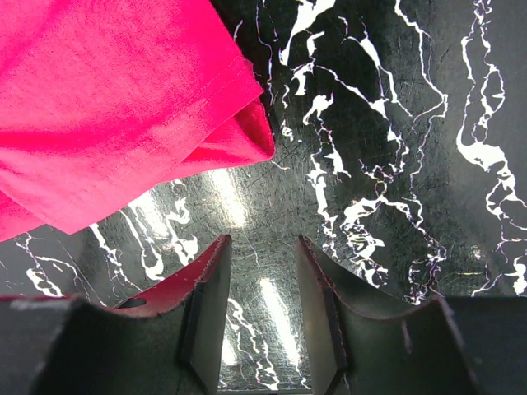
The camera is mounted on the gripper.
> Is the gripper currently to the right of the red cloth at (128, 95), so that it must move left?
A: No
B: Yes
B
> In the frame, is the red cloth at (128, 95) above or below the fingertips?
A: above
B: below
A
